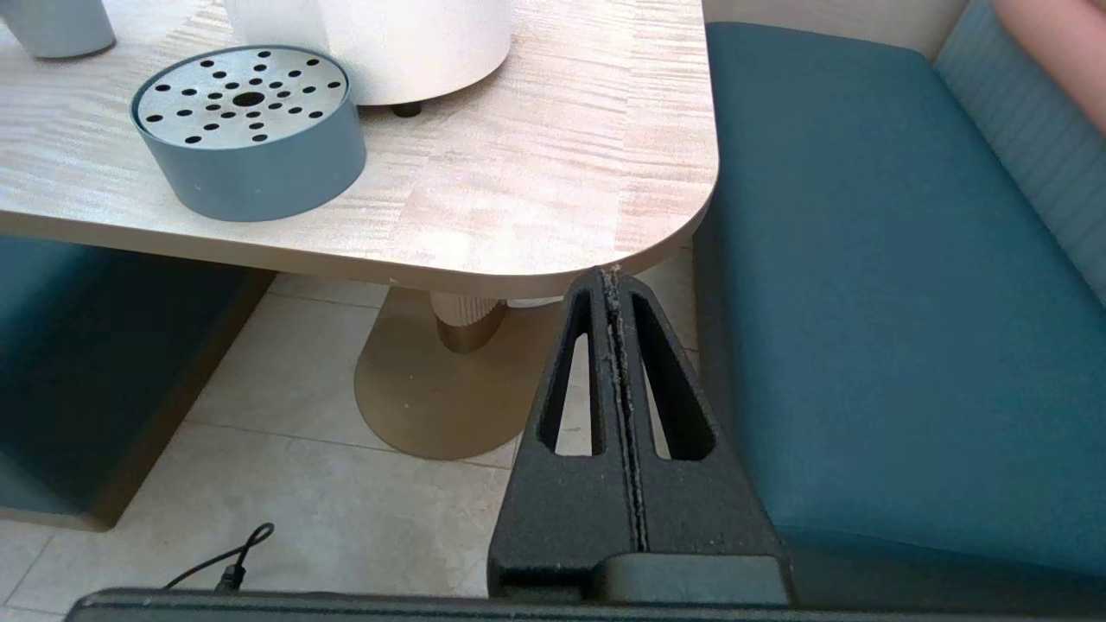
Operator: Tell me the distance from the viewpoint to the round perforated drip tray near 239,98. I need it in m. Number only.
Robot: 0.343
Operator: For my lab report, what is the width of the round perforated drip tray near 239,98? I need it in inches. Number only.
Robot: 4.4
